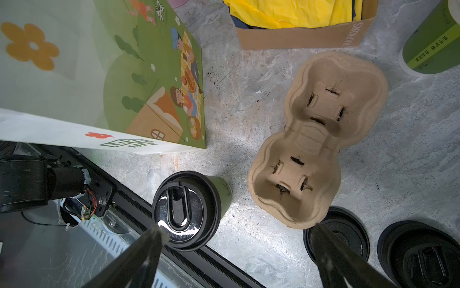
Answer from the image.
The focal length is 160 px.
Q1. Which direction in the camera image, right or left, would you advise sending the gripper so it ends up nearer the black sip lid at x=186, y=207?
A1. left

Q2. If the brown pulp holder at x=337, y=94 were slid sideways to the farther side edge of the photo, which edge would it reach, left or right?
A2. left

